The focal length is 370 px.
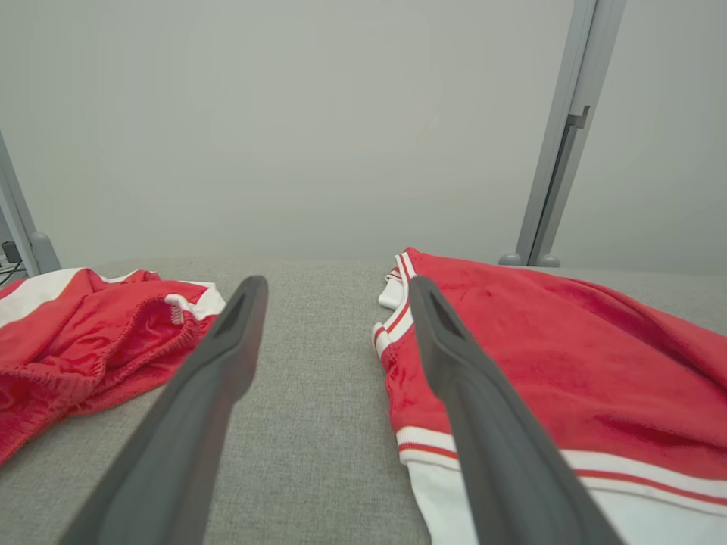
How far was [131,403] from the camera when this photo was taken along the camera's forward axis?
0.738 feet

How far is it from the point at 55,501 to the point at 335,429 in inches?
5.70

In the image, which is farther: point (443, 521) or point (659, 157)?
point (659, 157)

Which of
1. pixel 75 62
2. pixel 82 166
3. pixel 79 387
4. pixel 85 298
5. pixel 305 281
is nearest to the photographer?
pixel 79 387

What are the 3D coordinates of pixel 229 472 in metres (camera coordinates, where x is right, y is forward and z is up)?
(-0.069, 0.191, -0.104)

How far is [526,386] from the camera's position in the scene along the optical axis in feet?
0.723

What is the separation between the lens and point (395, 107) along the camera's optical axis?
58.3 cm

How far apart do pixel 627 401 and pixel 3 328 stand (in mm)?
391

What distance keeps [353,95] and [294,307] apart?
405 millimetres

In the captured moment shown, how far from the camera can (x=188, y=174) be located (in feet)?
2.147

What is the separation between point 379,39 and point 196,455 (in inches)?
24.00

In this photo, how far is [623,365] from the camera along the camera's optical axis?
0.746 feet

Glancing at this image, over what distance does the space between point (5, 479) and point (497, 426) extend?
0.255 meters

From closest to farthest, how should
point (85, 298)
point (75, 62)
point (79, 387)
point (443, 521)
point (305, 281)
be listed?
point (443, 521)
point (79, 387)
point (85, 298)
point (305, 281)
point (75, 62)

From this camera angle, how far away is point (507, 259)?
696mm

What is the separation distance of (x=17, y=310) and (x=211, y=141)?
44.7cm

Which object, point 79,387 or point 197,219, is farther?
point 197,219

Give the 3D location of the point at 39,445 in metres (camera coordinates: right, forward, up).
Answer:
(-0.183, 0.199, -0.098)

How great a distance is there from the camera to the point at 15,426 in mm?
190

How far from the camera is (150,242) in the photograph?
0.730 meters

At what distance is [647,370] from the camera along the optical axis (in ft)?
0.738

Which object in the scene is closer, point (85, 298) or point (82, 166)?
point (85, 298)

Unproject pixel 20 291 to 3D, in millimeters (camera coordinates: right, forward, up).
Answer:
(-275, 280, -15)
